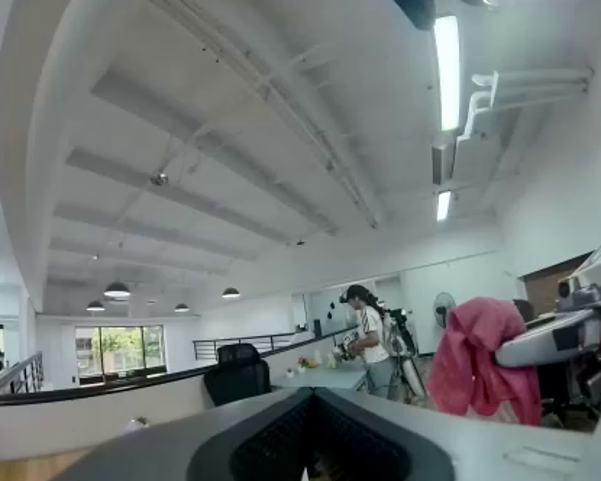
Please determine how far apart the spot at <423, 154> and the cloth near <481, 360> are. Use a full sentence.
=> Taking depth into account, the spot at <423, 154> and the cloth near <481, 360> are 13.1 ft apart.
Report the point-to-point distance between the spot at <259, 387> and the spot at <377, 178>. Use a full sentence.
=> A straight line from the spot at <259, 387> to the spot at <377, 178> would be 12.6 ft long.
Please tell me the depth of the cloth near <481, 360> as seen from the camera. Use a full sentence.
=> Measured from the camera, the cloth near <481, 360> is 0.4 ft away.
Can you estimate how far the spot at <407, 281> is from the spot at <225, 389>? Use a full sentence.
=> The straight-line distance between the spot at <225, 389> and the spot at <407, 281> is 16.3 ft.
Find the difference in distance from the camera, the spot at <377, 178> versus the spot at <423, 154>. Use a full sentence.
=> Taking the spot at <423, 154> as the reference, the spot at <377, 178> is farther away by 2.2 ft.
From the camera, how far is the spot at <225, 389>? Use a full sentence.
=> Along the camera's viewing axis, the spot at <225, 389> is 4.0 ft out.
